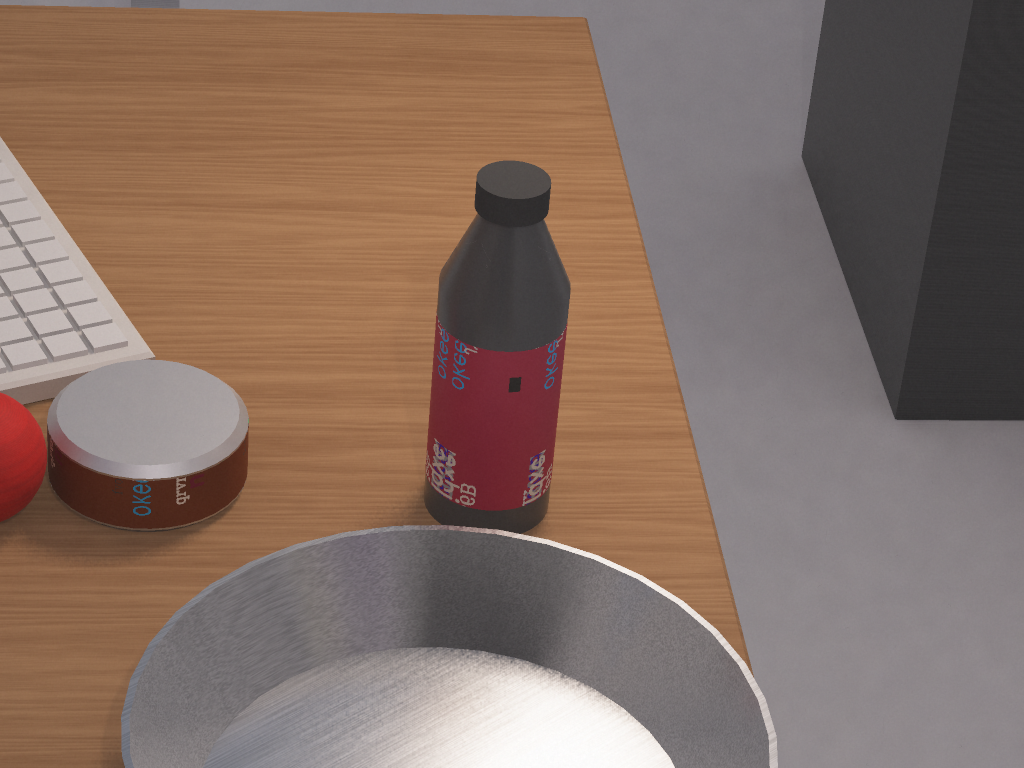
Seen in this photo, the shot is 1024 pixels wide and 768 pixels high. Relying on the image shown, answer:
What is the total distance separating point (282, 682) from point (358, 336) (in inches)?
9.94

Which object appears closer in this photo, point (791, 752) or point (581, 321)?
point (581, 321)

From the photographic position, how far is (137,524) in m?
1.172

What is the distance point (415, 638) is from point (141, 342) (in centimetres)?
22.8

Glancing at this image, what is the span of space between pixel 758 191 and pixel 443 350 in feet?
5.154

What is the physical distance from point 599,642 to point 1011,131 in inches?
47.99

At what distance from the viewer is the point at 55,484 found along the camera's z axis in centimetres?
118.7

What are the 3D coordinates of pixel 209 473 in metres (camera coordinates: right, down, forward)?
(-0.126, 0.037, 1.171)

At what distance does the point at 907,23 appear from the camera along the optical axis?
2356mm

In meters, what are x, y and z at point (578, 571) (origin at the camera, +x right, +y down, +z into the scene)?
(0.026, 0.074, 1.116)

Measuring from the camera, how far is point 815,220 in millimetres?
2657

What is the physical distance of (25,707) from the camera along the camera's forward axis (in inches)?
42.72

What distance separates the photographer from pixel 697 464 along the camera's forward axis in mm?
1249

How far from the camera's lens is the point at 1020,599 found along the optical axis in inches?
86.86

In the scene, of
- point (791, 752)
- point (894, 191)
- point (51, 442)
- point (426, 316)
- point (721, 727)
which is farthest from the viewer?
point (894, 191)

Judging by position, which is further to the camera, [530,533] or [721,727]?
[530,533]

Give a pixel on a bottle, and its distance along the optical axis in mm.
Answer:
(498,359), 1141 mm

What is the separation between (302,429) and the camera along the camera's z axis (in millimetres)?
1248
